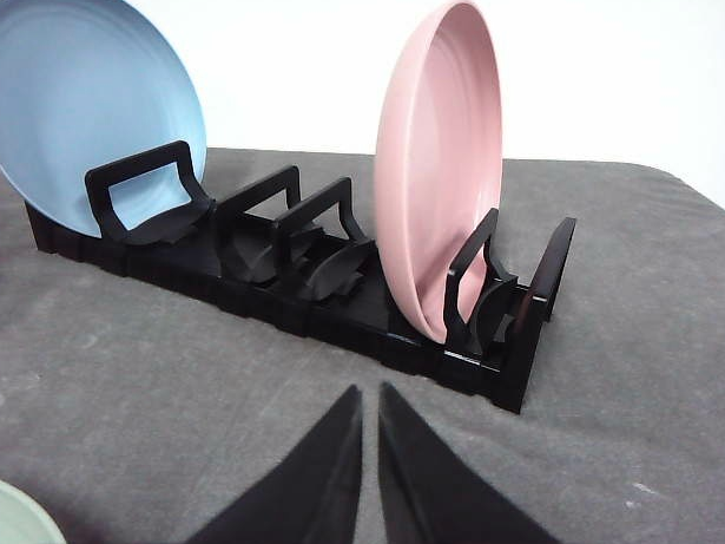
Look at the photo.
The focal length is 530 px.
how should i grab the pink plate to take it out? pinch it by its upper rim and lift it straight up so it clears the rack's dividers.
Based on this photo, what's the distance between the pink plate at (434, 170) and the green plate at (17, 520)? 29.5 cm
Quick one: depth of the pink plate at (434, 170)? 36.6 cm
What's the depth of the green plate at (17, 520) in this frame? 21.5 cm
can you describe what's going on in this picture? a black dish rack sits on a dark grey surface, with a blue plate standing at its left end and a pink plate standing toward its right end. part of a pale green rounded item shows in the bottom left corner. the dark gripper fingers poke in from the bottom, and the background is bright white.
